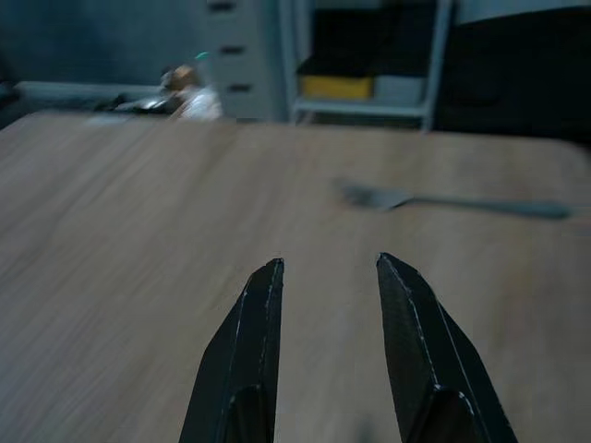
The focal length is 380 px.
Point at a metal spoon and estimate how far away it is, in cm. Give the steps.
Location: (357, 194)
Edge pixels: (339, 191), (566, 216)
Size in the image = √((566 - 339)² + (216 - 191)²) = 228 px
Physical size ≈ 16.2 cm
Distance from the camera = focal length · physical size / size in the image = 380 · 16.2 / 228 = 27.0 cm
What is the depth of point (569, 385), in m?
0.18
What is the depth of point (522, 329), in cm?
20.7
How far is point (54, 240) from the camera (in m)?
0.30
